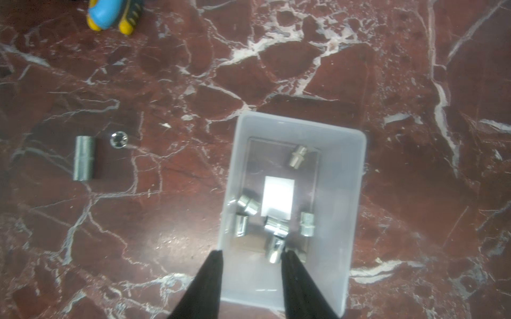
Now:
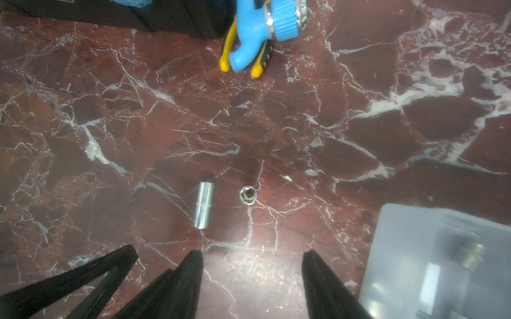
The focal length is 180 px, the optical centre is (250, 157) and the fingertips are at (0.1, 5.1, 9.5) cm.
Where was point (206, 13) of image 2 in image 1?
out of view
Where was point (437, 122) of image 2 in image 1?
[286, 63]
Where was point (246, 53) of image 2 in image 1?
[106, 8]
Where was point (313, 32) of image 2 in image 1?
out of view
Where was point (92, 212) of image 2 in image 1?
out of view
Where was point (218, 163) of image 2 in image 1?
[99, 120]
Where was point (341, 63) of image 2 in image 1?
[206, 18]
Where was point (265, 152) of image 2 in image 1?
[143, 104]
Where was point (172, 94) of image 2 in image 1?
[45, 57]
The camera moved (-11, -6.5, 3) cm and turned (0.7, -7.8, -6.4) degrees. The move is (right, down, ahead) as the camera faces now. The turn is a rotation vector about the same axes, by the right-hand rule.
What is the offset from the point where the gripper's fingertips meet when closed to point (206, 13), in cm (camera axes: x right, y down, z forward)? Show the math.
In image 1: out of view, so can't triangulate
Depth ≈ 18.0 cm
Right of the camera ≈ -4.5 cm
Down from the camera ≈ -13.4 cm
Offset = (right, down, depth) - fingertips = (-4.5, -13.4, 18.0) - (0.1, 5.1, 9.5) = (-4.6, -18.5, 8.5) cm
Between the fingers? no
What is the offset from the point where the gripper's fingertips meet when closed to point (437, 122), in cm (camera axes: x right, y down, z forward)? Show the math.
In image 1: (286, 63)
Lens distortion: small
Corrected for the turn = (286, 63) rotated by (-0.7, 7.8, 6.4) degrees = (323, 68)
Parallax in x = 323 - 437 = -114 px
Pixels from centre = 323 - 250 = 73 px
Depth = (focal length * move right - pixels from centre * move ahead) / parallax = (180 * (-11) - 73 * 3) / (-114) = (-1980 - 219) / (-114) = -2199 / (-114) = 19.3 cm
Right of the camera ≈ 20.2 cm
Down from the camera ≈ -3.5 cm
Offset = (right, down, depth) - fingertips = (20.2, -3.5, 19.3) - (0.1, 5.1, 9.5) = (20.1, -8.6, 9.8) cm
Between the fingers? no
